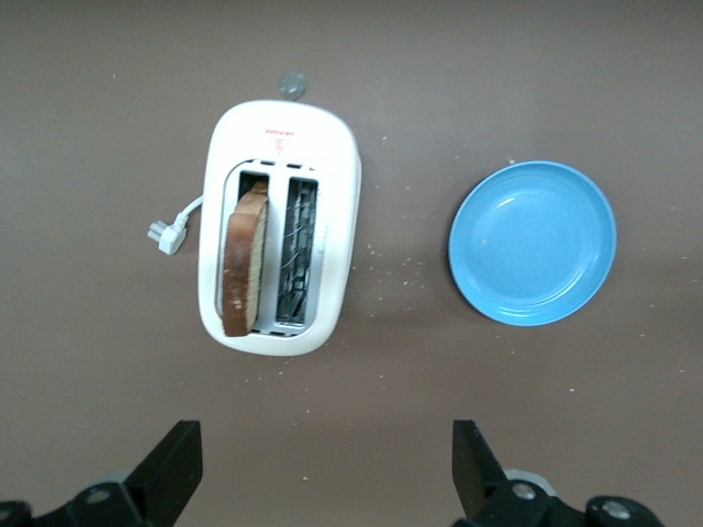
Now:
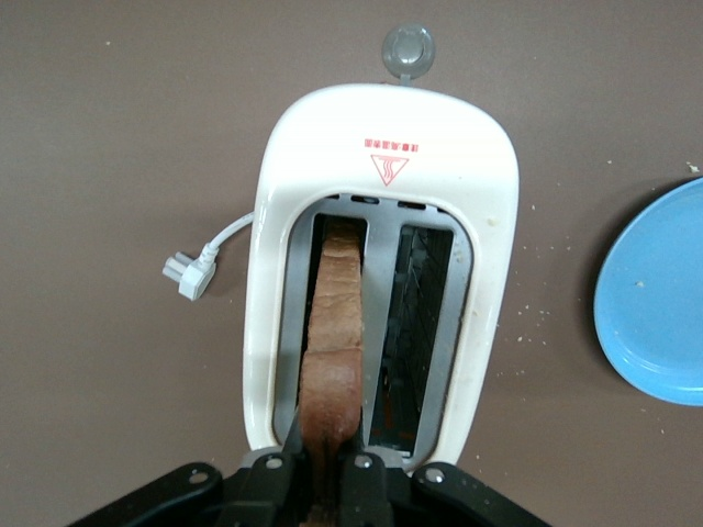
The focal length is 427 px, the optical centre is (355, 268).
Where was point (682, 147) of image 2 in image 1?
[503, 147]
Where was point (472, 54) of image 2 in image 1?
[360, 85]
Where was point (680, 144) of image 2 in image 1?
[501, 145]
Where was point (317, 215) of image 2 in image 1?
[241, 173]
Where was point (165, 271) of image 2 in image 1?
[149, 234]
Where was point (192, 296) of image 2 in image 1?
[169, 251]
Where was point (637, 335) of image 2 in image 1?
[485, 278]
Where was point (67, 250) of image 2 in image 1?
[77, 221]
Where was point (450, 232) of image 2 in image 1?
[316, 182]
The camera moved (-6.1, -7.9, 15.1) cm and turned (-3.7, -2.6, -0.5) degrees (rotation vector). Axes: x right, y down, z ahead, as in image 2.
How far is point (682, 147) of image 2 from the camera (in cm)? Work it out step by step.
Same point in image 1: (503, 147)
Lens distortion: small
Corrected for the turn = (503, 147) rotated by (3.7, 2.6, 0.5) degrees = (530, 116)
Shift in x = 530 - 682 = -152 px
Pixels from centre = 530 - 355 = 175 px
Depth = (focal length * move right - pixels from centre * move ahead) / shift = (427 * (-6.1) - 175 * 15.1) / (-152) = (-2604.7 - 2642.5) / (-152) = -5247.2 / (-152) = 34.5 cm
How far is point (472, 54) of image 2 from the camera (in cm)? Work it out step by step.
Same point in image 1: (360, 85)
Lens distortion: small
Corrected for the turn = (360, 85) rotated by (3.7, 2.6, 0.5) degrees = (382, 51)
Shift in x = 382 - 472 = -90 px
Pixels from centre = 382 - 355 = 27 px
Depth = (focal length * move right - pixels from centre * move ahead) / shift = (427 * (-6.1) - 27 * 15.1) / (-90) = (-2604.7 - 407.7) / (-90) = -3012.4 / (-90) = 33.5 cm
